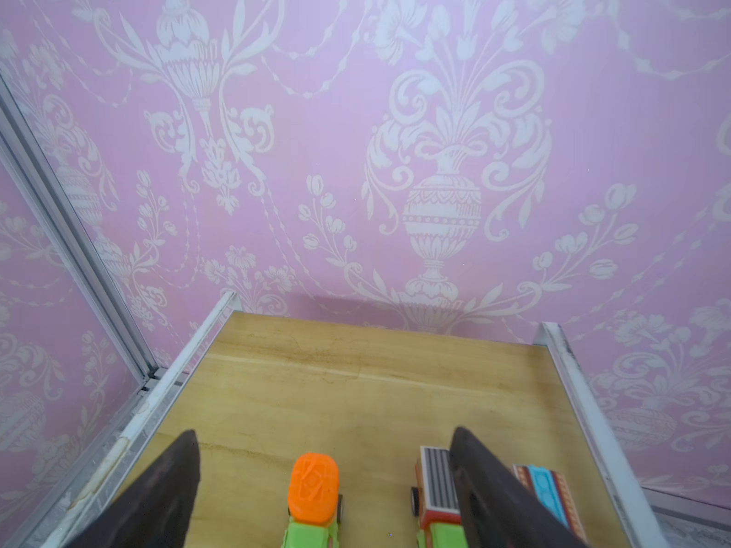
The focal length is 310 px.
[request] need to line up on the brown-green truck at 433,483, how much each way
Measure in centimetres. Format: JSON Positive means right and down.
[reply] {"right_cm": 5.5, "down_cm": 7.0}
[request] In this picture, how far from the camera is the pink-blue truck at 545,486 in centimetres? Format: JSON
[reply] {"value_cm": 15.2}
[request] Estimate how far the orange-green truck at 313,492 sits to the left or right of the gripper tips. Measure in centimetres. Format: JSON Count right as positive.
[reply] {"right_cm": -0.5}
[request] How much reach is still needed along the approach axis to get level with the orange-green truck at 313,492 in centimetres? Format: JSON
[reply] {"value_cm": 3.2}
